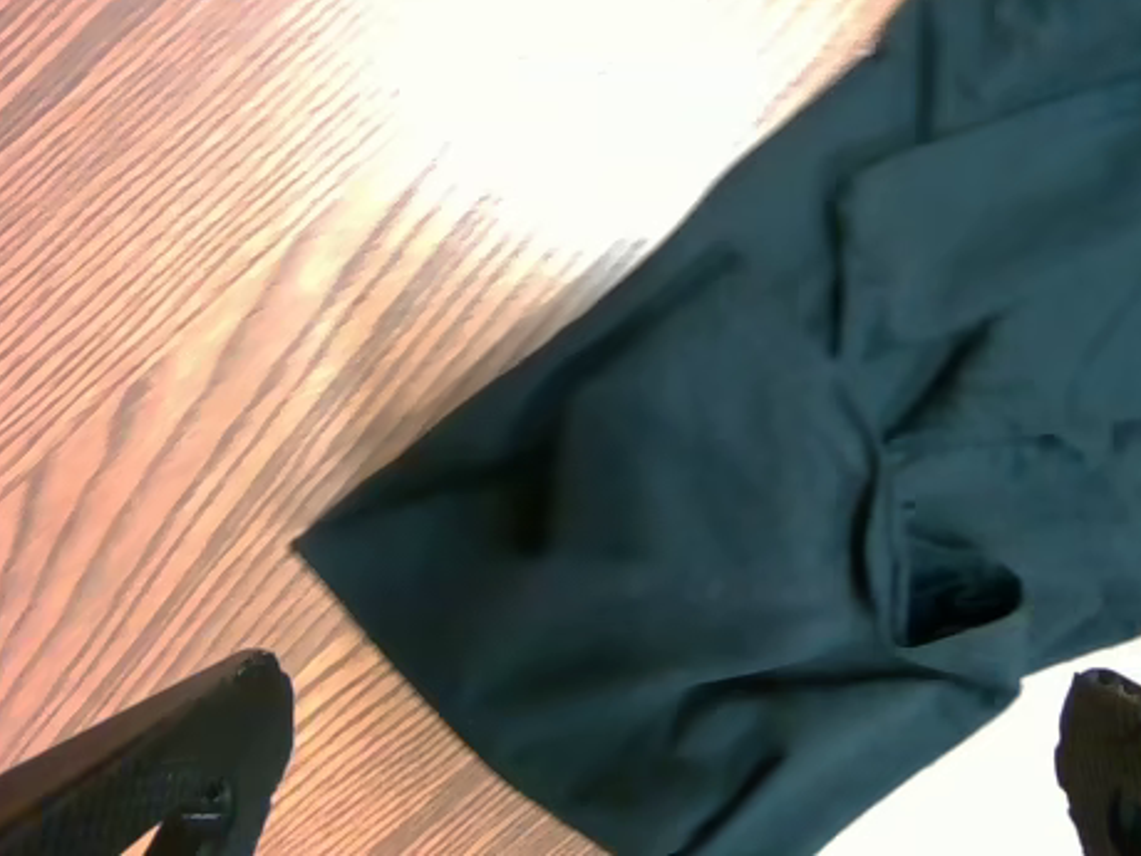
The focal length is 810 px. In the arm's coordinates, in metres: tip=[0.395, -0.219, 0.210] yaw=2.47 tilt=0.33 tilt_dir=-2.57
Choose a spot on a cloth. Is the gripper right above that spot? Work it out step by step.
Cloth: at (1000, 385)
Where the gripper would land: (614, 419)
Error right in the image ≈ 0.151 m
Error up in the image ≈ 0.013 m
Image right, in the arm's axes = (cos(yaw), sin(yaw)) = (cos(2.47), sin(2.47)) = (-0.783, 0.622)
Image up, in the arm's axes = (-sin(yaw), cos(yaw)) = (-0.622, -0.783)
Move = error right × image right + error up × image up = 0.151 × (-0.783, 0.622) + 0.013 × (-0.622, -0.783) = (-0.126, 0.084) m
Goal = tip + move = (0.395, -0.219) + (-0.126, 0.084) = (0.269, -0.135) m
Length of the move = √((-0.126)² + 0.084²) = 0.151 m
Lined up (within 0.02 m)? 0.151 ≥ 0.02, so no
